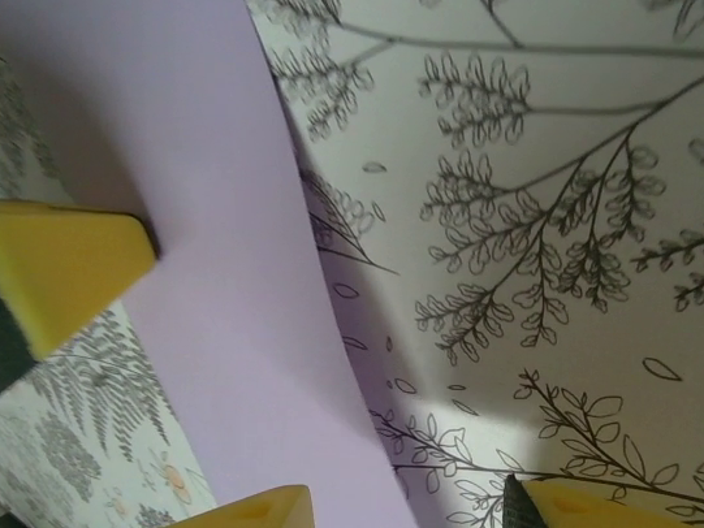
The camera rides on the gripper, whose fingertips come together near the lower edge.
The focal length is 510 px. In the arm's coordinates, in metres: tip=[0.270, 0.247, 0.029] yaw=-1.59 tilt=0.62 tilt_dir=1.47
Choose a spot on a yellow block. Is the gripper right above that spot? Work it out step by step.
Yellow block: at (59, 263)
Going straight down, the gripper lands at: (458, 455)
Error right in the picture ≈ -0.089 m
Error up in the picture ≈ 0.035 m
Picture right, in the arm's axes = (cos(yaw), sin(yaw)) = (cos(-1.59), sin(-1.59)) = (-0.019, -1.000)
Picture up, in the arm's axes = (-sin(yaw), cos(yaw)) = (1.000, -0.019)
Move = error right × picture right + error up × picture up = -0.089 × (-0.019, -1.000) + 0.035 × (1.000, -0.019) = (0.037, 0.088) m
Target = tip + move = (0.270, 0.247) + (0.037, 0.088) = (0.307, 0.335) m
Length of the move = √(0.037² + 0.088²) = 0.095 m
Lined up (within 0.02 m)? 0.095 ≥ 0.02, so no
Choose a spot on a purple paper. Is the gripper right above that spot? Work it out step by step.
Purple paper: at (155, 103)
Going straight down, the gripper lands at: (458, 455)
Error right in the picture ≈ -0.081 m
Error up in the picture ≈ 0.069 m
Picture right, in the arm's axes = (cos(yaw), sin(yaw)) = (cos(-1.59), sin(-1.59)) = (-0.019, -1.000)
Picture up, in the arm's axes = (-sin(yaw), cos(yaw)) = (1.000, -0.019)
Move = error right × picture right + error up × picture up = -0.081 × (-0.019, -1.000) + 0.069 × (1.000, -0.019) = (0.071, 0.080) m
Target = tip + move = (0.270, 0.247) + (0.071, 0.080) = (0.341, 0.327) m
Length of the move = √(0.071² + 0.080²) = 0.107 m
Lined up (within 0.02 m)? 0.107 ≥ 0.02, so no
